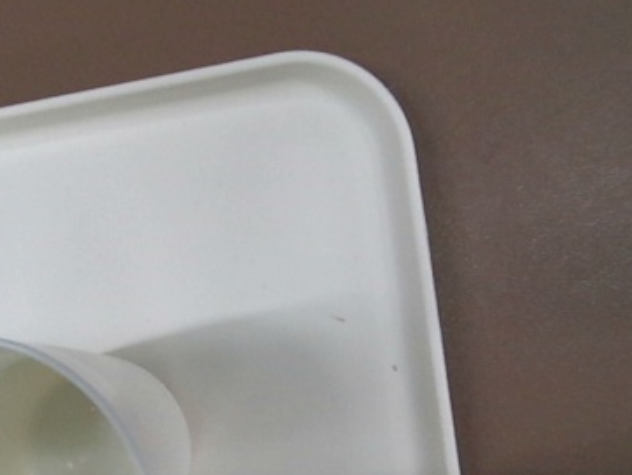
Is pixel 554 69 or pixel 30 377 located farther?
pixel 554 69

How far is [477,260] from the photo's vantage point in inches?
8.10

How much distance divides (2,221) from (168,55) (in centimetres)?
7.4

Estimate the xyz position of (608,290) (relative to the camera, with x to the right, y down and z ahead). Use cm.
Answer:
(8.3, 1.6, 20.4)

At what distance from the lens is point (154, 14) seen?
0.215m

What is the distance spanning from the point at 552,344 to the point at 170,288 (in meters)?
0.113

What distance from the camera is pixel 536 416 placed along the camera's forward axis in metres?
0.200

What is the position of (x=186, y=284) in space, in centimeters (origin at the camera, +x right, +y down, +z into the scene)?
(-4.0, 1.5, 20.4)

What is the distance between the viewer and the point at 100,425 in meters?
0.198

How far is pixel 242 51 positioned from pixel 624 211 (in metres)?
0.121

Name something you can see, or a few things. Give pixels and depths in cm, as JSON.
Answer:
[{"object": "tray", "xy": [247, 200], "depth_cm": 20.6}]

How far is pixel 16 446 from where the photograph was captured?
0.189 meters

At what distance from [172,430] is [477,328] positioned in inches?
3.67

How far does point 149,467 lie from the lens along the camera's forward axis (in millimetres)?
141

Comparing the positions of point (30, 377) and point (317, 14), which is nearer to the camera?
point (30, 377)

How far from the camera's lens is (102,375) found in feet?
0.513

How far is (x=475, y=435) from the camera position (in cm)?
20.0
